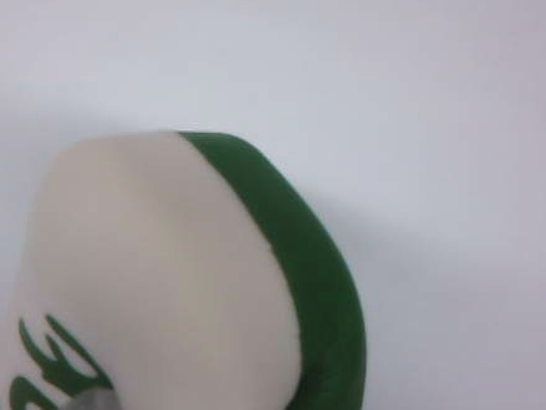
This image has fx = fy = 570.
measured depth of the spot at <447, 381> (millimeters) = 210
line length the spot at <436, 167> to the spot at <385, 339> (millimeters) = 65
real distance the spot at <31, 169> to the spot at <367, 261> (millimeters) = 123
